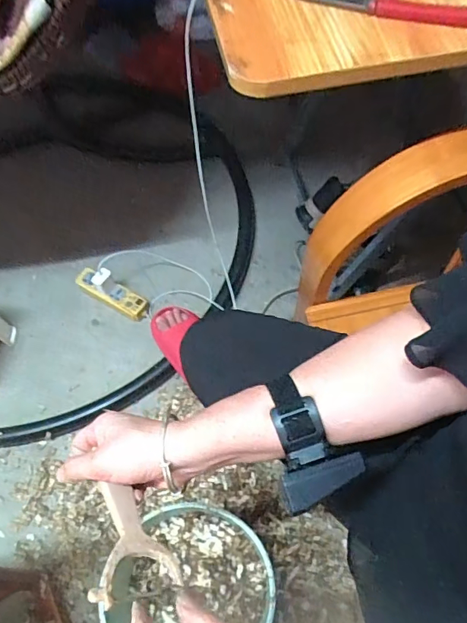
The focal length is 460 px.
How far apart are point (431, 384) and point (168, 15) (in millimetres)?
1807

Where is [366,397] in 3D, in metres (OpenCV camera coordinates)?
(0.102, 0.071, 0.342)

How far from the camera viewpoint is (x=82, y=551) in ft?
2.676

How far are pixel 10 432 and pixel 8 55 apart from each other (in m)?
0.668

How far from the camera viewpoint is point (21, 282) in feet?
3.833

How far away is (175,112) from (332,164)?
1.618ft

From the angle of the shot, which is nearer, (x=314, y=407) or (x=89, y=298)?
(x=314, y=407)

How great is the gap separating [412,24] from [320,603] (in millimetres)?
827

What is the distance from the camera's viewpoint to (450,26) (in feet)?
1.543

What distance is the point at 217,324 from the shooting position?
55.1 cm

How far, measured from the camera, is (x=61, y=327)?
1.107 meters

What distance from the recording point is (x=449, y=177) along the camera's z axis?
52.9 cm

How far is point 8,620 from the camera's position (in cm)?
75.8

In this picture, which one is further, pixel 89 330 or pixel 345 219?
pixel 89 330

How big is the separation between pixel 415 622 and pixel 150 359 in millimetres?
771

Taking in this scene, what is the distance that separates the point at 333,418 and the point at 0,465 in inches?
33.04

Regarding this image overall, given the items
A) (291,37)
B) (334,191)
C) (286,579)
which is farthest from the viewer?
(334,191)

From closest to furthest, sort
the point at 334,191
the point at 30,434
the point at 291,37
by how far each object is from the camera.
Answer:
the point at 291,37 < the point at 30,434 < the point at 334,191

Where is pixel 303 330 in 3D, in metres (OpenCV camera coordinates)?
(0.083, 0.033, 0.535)

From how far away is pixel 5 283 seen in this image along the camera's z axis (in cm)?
115.5

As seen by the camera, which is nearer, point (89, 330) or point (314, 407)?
point (314, 407)

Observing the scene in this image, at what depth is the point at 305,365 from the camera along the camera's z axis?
370 mm

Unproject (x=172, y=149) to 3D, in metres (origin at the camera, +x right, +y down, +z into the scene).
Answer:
(-0.175, -0.437, 1.427)
